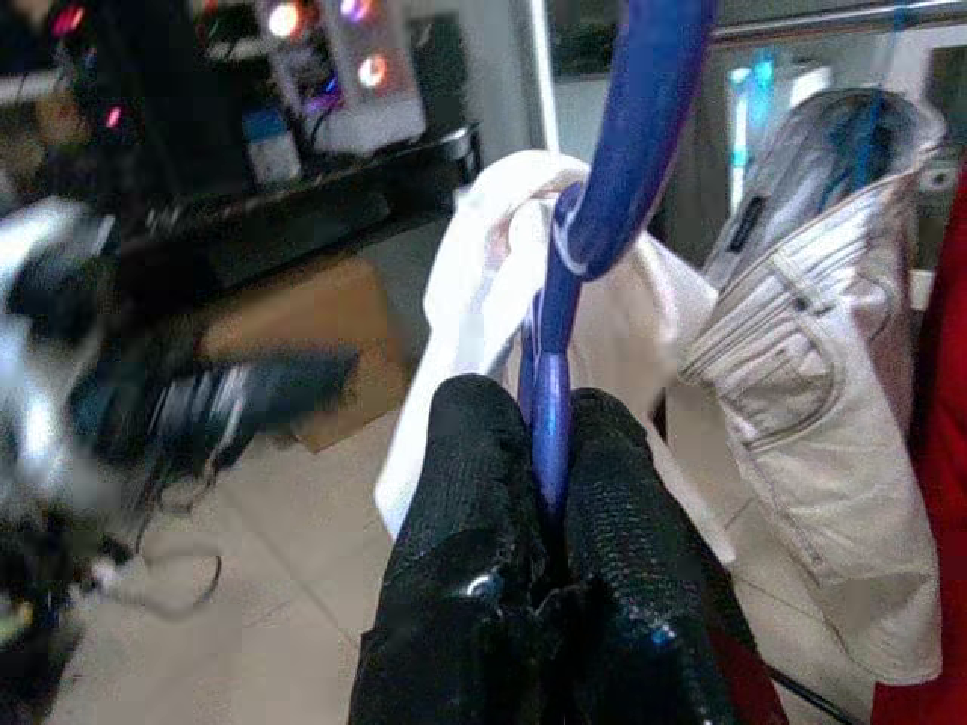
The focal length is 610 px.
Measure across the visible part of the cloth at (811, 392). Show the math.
Physical size ≈ 38.8 cm
Edge pixels: (811, 589), (812, 100)
Size in the image = sqrt((812 - 811)^2 + (589 - 100)^2) = 489 px
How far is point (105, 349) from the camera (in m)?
0.198
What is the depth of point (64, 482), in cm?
19.4
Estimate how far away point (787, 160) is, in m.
0.513
